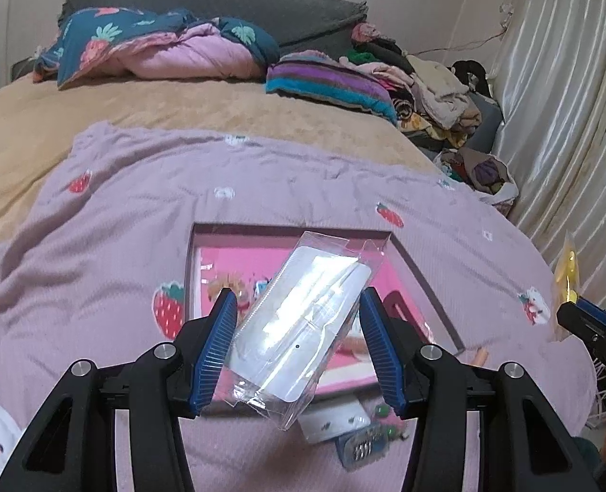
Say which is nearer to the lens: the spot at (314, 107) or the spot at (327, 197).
The spot at (327, 197).
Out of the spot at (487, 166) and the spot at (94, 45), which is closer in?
The spot at (94, 45).
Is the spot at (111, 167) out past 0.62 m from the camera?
No.
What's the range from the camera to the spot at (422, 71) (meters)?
1.603 m.
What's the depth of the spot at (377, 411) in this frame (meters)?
0.244 m.
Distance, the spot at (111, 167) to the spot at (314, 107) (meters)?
0.840 m.
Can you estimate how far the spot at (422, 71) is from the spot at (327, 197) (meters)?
1.683 m.
